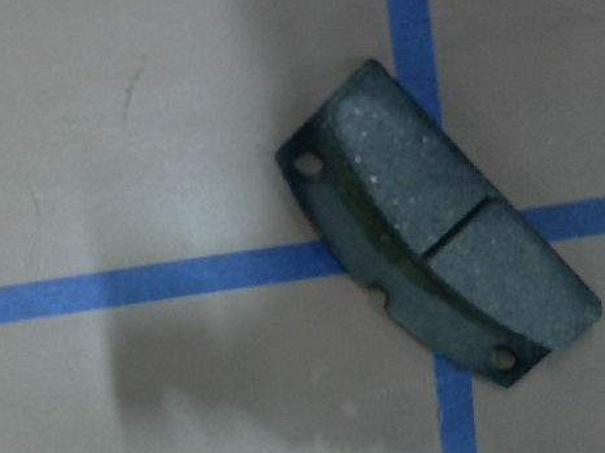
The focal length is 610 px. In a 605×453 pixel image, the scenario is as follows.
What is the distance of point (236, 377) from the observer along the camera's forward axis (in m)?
0.17

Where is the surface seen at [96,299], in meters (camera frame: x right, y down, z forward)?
(-0.055, 0.019, 0.160)

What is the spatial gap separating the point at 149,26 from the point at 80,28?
0.055 feet

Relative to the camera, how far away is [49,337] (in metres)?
0.16

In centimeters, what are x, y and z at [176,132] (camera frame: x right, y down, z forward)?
(-3.2, -2.4, 15.4)

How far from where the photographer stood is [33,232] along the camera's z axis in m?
0.16

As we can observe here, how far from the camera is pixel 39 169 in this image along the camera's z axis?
15.5cm

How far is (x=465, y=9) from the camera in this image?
15.1 centimetres

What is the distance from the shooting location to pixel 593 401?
0.17 metres

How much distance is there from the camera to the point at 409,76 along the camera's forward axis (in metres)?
0.15

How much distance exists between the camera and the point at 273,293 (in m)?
0.16

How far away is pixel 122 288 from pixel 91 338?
0.055ft

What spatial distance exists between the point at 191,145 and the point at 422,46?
6.2cm

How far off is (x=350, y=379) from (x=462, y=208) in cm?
5.6

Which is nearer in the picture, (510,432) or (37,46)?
(37,46)

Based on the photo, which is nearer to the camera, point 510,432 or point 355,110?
point 355,110

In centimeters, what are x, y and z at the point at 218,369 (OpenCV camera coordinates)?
(-2.3, 3.9, 16.5)

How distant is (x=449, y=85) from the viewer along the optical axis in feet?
0.51

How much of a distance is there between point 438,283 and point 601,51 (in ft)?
0.23

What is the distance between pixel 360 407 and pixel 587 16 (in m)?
0.12
